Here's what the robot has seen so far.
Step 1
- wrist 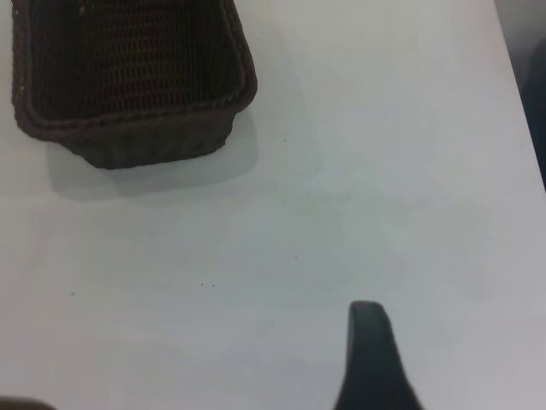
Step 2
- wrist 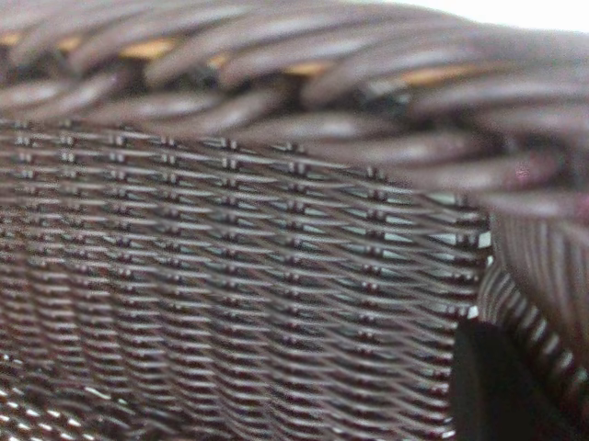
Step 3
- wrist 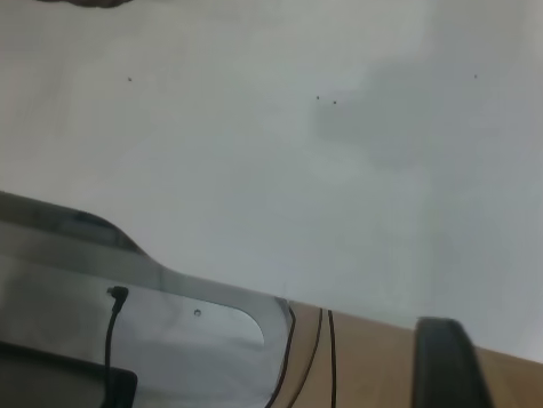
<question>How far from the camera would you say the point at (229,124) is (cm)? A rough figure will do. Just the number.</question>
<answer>40</answer>
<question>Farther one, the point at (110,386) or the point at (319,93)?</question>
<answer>point at (110,386)</answer>
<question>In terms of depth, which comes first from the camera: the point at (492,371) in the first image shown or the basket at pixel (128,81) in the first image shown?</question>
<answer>point at (492,371) in the first image shown</answer>
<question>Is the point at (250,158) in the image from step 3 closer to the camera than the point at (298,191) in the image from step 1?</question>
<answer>yes</answer>
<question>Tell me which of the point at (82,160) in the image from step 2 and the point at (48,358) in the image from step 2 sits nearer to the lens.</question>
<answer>point at (82,160) in the image from step 2</answer>
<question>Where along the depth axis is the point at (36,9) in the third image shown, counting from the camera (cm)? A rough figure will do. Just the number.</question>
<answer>39</answer>
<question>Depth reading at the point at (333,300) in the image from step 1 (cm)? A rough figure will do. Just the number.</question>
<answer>45</answer>
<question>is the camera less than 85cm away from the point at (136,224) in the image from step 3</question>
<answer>yes</answer>
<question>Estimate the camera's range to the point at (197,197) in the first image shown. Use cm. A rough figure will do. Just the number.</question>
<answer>50</answer>
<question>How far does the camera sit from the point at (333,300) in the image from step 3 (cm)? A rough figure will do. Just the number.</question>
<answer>43</answer>
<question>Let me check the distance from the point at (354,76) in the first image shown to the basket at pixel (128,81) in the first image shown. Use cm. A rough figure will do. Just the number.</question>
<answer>25</answer>
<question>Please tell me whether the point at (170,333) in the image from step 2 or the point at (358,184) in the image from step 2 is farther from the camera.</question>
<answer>point at (170,333) in the image from step 2</answer>
